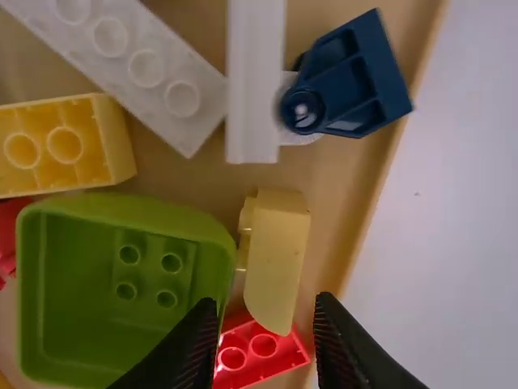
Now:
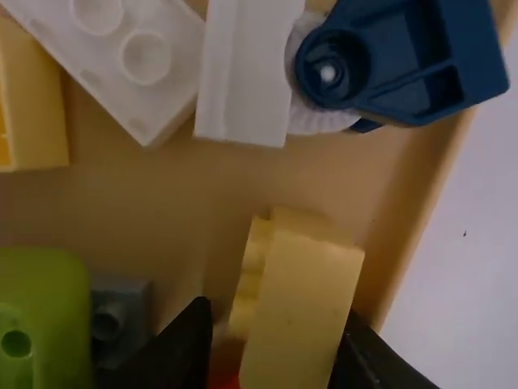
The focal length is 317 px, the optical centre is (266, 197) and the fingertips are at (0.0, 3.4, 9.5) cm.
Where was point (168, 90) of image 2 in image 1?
[200, 119]
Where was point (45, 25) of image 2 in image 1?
[116, 85]
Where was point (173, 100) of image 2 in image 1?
[205, 127]
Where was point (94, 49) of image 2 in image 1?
[148, 97]
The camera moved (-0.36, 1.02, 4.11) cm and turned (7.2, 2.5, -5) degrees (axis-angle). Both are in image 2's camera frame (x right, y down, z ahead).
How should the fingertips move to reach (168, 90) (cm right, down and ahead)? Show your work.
In image 1: (200, 119)
Lens distortion: small
Corrected for the turn = (200, 119) rotated by (-7.2, -2.5, 5) degrees = (192, 154)
Disparity in y = 154 − 90 = 64 px
Pixels from centre = 154 − 197 = -43 px
Depth = (focal length × move down − pixels from centre × move ahead) ÷ disparity = (317 × 1.02 − (-43) × 4.11) ÷ 64 = (323.34 − (-176.73)) ÷ 64 = 500.07 ÷ 64 = 7.8 cm
Right of the camera = (x − centre x) × depth ÷ focal length = (168 − 266) × 7.8 ÷ 317 = -2.4 cm
Down from the camera = (y − centre y) × depth ÷ focal length = (90 − 197) × 7.8 ÷ 317 = -2.6 cm
Offset = (right, down, depth) − fingertips = (-2.4, -2.6, 7.8) − (0.0, 3.4, 9.5) = (-2.4, -6.0, -1.7) cm
Would the fingertips close on that exact spot? no
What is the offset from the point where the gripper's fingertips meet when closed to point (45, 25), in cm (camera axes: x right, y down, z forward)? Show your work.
In image 1: (116, 85)
Lens distortion: small
Corrected for the turn = (116, 85) rotated by (-7.2, -2.5, 5) degrees = (113, 113)
Disparity in y = 113 − 25 = 88 px
Pixels from centre = 113 − 197 = -84 px
Depth = (focal length × move down − pixels from centre × move ahead) ÷ disparity = (317 × 1.02 − (-84) × 4.11) ÷ 88 = (323.34 − (-345.24)) ÷ 88 = 668.58 ÷ 88 = 7.6 cm
Right of the camera = (x − centre x) × depth ÷ focal length = (45 − 266) × 7.6 ÷ 317 = -5.3 cm
Down from the camera = (y − centre y) × depth ÷ focal length = (25 − 197) × 7.6 ÷ 317 = -4.1 cm
Offset = (right, down, depth) − fingertips = (-5.3, -4.1, 7.6) − (0.0, 3.4, 9.5) = (-5.3, -7.5, -1.9) cm
Would the fingertips close on that exact spot? no
